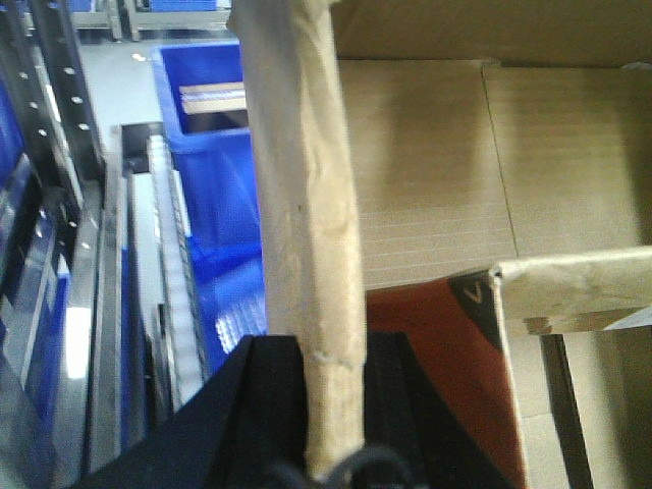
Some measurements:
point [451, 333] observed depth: 6.4 inches.
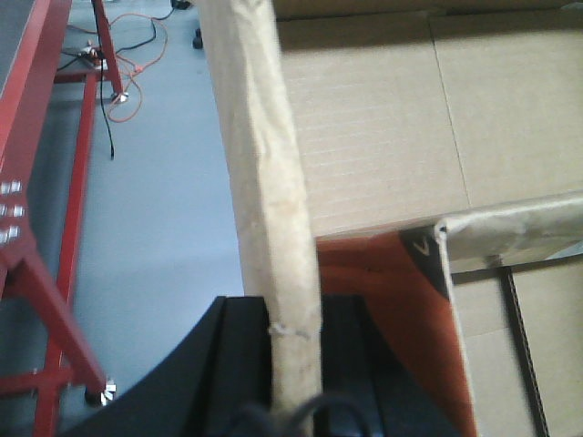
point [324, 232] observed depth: 11.1 inches.
